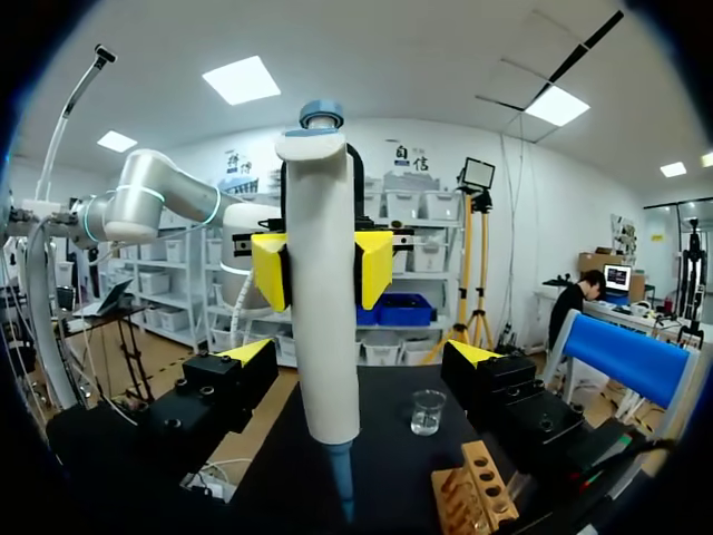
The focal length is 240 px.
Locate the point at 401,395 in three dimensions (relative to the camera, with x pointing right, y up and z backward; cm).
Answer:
(10.3, -34.2, -52.2)

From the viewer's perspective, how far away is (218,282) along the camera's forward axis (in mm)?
2319

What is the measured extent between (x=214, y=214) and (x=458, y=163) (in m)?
2.482

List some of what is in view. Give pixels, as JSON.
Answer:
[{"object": "white-and-blue plastic pipette", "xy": [322, 302]}]

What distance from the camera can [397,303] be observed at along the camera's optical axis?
2071 mm

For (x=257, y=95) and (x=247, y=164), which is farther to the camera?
(x=247, y=164)

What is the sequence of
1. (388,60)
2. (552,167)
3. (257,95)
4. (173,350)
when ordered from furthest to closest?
(552,167)
(173,350)
(257,95)
(388,60)

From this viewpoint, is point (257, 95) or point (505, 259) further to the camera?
point (505, 259)

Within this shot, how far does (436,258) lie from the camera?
177.9 centimetres

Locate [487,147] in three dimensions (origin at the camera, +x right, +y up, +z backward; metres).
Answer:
(1.486, 1.326, -2.255)

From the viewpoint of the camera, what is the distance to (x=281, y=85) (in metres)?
1.664

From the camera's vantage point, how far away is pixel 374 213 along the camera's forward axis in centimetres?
190.6

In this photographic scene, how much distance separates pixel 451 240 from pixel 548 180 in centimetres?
181.4

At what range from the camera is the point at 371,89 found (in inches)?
70.99

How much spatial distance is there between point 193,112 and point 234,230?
9.152 feet

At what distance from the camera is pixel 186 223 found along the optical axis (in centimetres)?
192.2

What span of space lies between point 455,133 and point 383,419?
278.1 cm

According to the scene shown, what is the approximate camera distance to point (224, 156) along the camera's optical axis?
2.403 metres
